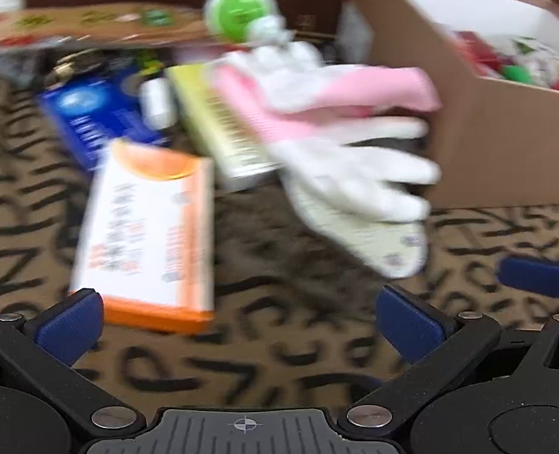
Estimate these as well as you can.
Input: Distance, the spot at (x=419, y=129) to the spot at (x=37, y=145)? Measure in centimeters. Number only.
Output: 28.1
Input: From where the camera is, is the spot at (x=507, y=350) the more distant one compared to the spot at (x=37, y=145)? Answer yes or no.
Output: no
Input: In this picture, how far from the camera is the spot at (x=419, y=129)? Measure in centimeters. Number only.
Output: 28.8
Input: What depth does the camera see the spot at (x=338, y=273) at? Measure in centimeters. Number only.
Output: 26.1
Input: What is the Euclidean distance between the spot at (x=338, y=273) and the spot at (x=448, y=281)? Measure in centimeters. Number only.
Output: 7.7
